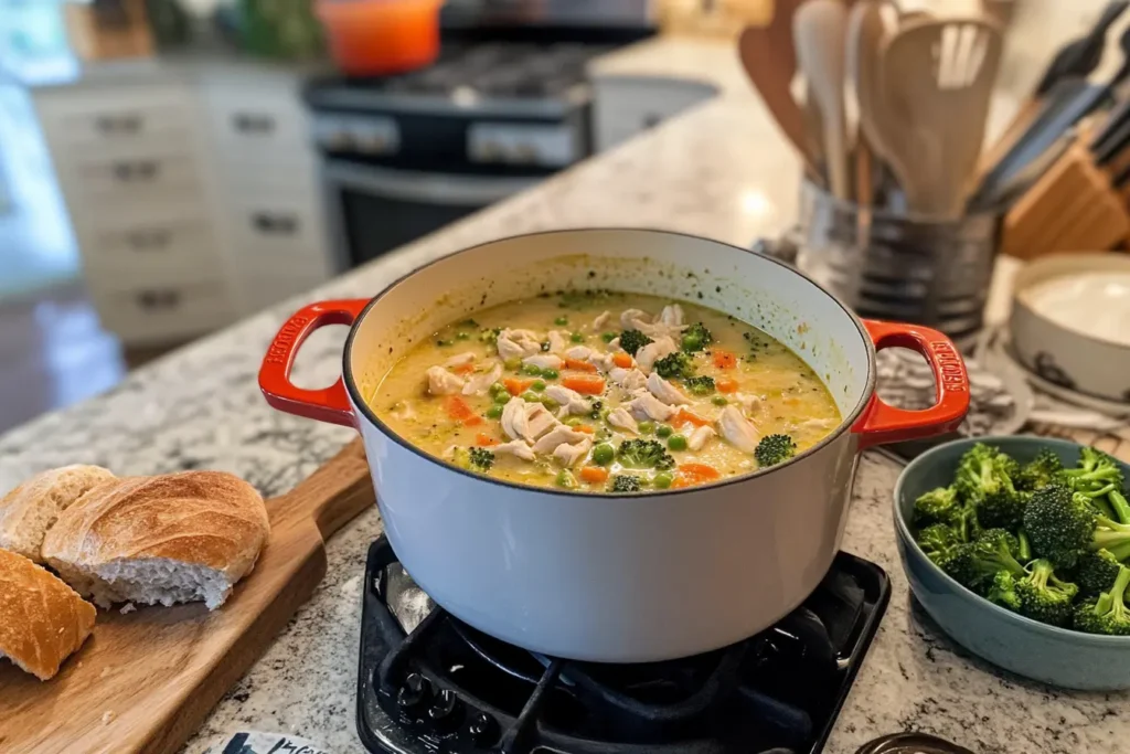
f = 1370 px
Would you mind estimating how wide the wooden cooking utensil at column 941, row 104 is? -> Around 0.063 m across.
wondering how long the soup in pot is -> Looks like 0.250 m.
Counting whichever dimension is longest, which is bigger, the crusty bread loaf at column 160, row 539 or the red and white dutch oven? -> The red and white dutch oven is bigger in reality.
The wooden cooking utensil at column 941, row 104 — depth? -> 0.891 m from the camera.
Need to know the nearer one: the red and white dutch oven or the crusty bread loaf at column 160, row 539. -> Pretty sure it's the red and white dutch oven.
